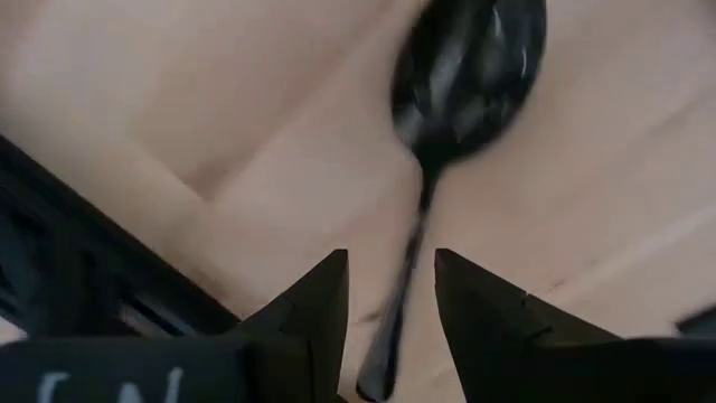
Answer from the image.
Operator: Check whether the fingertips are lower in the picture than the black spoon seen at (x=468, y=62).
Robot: yes
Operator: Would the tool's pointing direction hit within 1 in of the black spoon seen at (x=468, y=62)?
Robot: no
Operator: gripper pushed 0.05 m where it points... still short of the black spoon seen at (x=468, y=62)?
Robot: no
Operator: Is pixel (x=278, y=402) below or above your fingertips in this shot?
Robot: below
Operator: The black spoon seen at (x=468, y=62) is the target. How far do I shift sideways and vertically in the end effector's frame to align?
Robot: 1.0 in right / 2.3 in up
